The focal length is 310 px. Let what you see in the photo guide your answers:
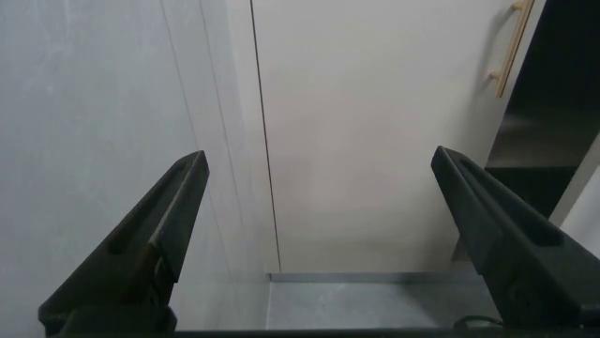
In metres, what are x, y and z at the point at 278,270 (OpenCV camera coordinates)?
(-0.059, 0.280, 0.873)

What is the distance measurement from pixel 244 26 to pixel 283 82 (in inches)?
4.47

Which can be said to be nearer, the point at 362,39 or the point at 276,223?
the point at 362,39

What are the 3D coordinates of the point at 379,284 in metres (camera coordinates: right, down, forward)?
(0.221, 0.309, 0.847)

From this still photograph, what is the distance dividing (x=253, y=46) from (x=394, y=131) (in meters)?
0.32

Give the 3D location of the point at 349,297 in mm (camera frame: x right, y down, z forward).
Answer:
(132, 330, 810)

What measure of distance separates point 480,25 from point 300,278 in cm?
71.3

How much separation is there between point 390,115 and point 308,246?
0.41m

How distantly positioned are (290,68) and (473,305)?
2.503 ft

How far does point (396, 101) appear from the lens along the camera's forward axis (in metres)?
0.59

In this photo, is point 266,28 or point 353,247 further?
point 353,247

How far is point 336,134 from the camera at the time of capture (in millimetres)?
628

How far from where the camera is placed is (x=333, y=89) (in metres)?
0.57

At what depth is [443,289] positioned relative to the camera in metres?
0.84

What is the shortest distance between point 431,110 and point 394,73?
0.379 ft

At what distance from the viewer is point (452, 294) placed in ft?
2.71

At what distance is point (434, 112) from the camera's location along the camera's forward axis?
60.8 centimetres

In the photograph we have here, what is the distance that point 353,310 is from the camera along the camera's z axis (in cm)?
78.0

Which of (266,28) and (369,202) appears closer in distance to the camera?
(266,28)

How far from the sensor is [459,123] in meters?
0.62

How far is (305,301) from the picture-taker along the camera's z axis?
2.610ft
